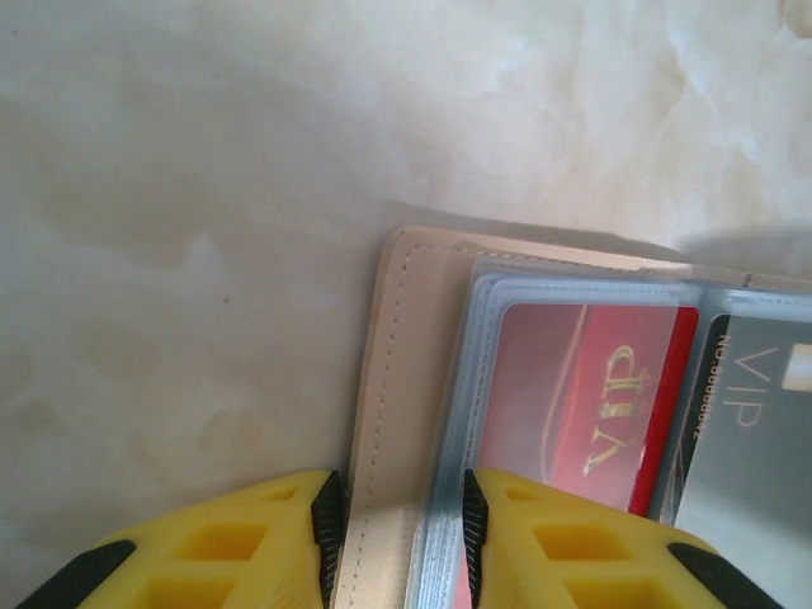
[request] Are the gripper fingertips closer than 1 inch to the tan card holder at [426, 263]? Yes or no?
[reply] no
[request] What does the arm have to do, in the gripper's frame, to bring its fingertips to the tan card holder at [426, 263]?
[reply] right by 0.2 inches, up by 1.6 inches and forward by 0.4 inches
